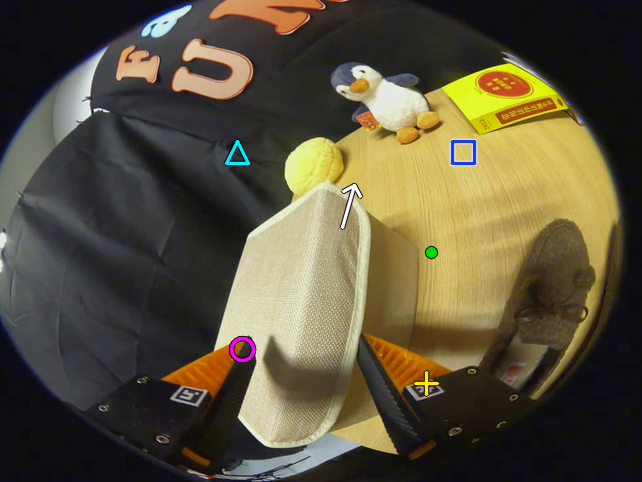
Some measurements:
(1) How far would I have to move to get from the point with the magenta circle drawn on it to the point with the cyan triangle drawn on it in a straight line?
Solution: ~106.2 cm
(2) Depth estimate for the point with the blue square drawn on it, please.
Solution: ~28.1 cm
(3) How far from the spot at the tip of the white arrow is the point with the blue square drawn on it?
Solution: ~27.7 cm
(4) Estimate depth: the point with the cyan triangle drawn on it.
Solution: ~93.4 cm
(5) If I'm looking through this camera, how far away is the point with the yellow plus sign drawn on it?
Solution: ~6.3 cm
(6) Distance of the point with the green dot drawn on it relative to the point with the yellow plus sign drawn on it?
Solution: ~25.1 cm
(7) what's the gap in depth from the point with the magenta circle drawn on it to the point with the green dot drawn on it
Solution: ~16.9 cm
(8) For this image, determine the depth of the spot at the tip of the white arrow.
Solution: ~50.6 cm
